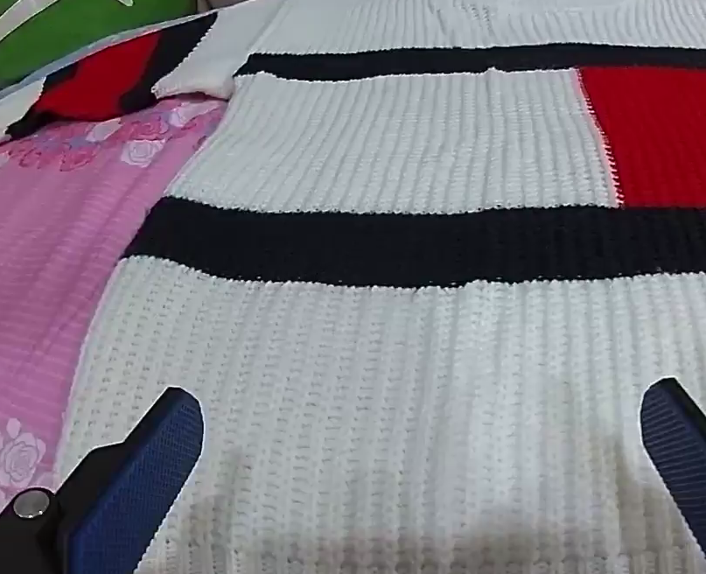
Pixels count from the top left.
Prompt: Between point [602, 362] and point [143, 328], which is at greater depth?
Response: Point [143, 328].

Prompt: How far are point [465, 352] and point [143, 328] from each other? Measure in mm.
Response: 120 mm.

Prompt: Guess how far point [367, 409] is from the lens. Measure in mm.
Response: 165 mm.

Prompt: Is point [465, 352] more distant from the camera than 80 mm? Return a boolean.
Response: True

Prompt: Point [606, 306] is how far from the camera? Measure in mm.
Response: 172 mm.

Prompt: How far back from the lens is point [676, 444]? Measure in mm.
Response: 90 mm.

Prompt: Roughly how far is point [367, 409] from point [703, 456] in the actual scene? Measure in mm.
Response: 104 mm.

